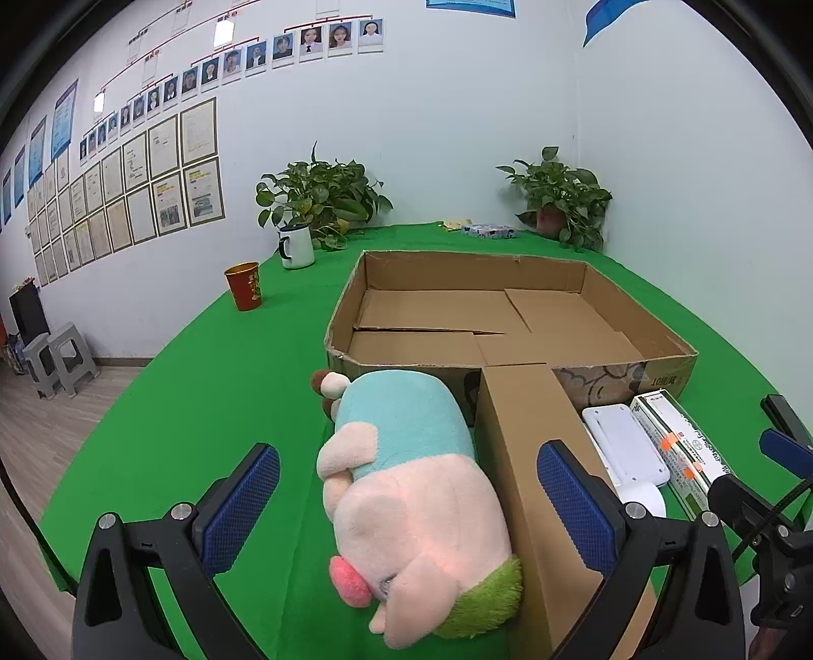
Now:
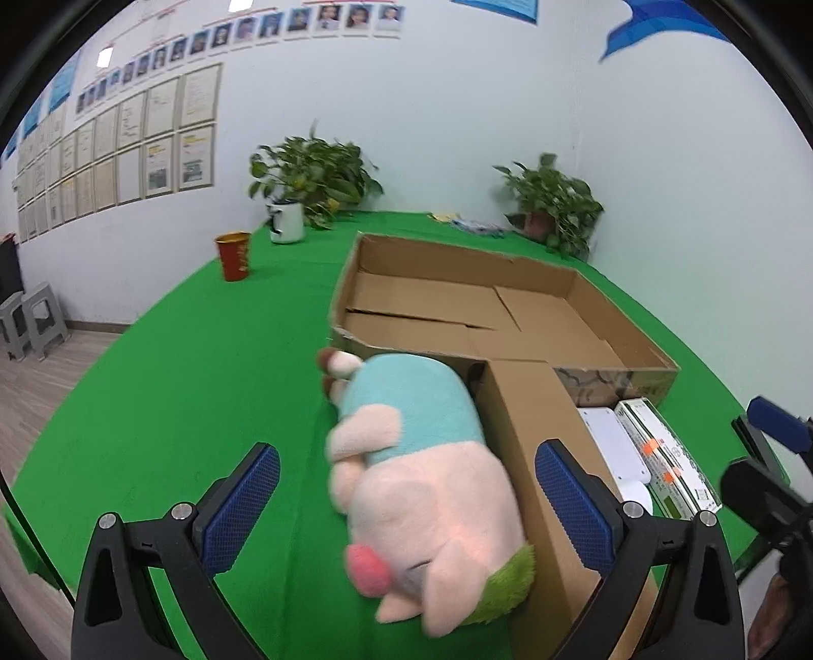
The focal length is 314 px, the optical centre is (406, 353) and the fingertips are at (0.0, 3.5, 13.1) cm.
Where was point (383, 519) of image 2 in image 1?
[353, 533]
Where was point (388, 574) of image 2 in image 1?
[365, 585]
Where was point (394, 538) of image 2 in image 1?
[365, 551]
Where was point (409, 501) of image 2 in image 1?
[378, 515]
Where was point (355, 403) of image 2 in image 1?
[340, 422]
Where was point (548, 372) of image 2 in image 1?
[546, 374]
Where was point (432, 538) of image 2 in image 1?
[401, 551]
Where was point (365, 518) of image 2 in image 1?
[340, 531]
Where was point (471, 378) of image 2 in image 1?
[470, 388]
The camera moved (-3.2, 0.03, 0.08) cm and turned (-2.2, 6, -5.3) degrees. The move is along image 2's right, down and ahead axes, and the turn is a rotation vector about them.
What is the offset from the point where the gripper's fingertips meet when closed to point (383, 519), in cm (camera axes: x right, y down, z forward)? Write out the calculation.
Match in image 1: (353, 533)
Lens distortion: large, but it has little effect on this depth
Corrected for the turn = (353, 533) rotated by (2.2, -6, 5.3) degrees = (304, 515)
Parallax in x = 304 − 383 = -79 px
Pixels from centre = 304 − 406 = -102 px
Depth = (focal length × move right − pixels from centre × move ahead) / parallax = (314 × (-3.2) − (-102) × 0.08) / (-79) = (-1004.8 − (-8.16)) / (-79) = -996.64 / (-79) = 12.6 cm
Right of the camera ≈ -1.0 cm
Down from the camera ≈ 7.4 cm
From the fingertips = (right, down, depth) − fingertips = (-1.0, 7.4, 12.6) − (0.0, 3.5, 13.1) = (-1.0, 3.9, -0.5) cm
Would the fingertips close on that exact spot? no
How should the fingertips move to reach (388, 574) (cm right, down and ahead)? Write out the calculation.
Match in image 1: (365, 585)
Lens distortion: too large to triangulate
Depth by eye ≈ 11.7 cm
Right of the camera ≈ -0.8 cm
Down from the camera ≈ 10.0 cm
From the fingertips = (right, down, depth) − fingertips = (-0.8, 10.0, 11.7) − (0.0, 3.5, 13.1) = (-0.8, 6.5, -1.4) cm
Would the fingertips close on that exact spot? no
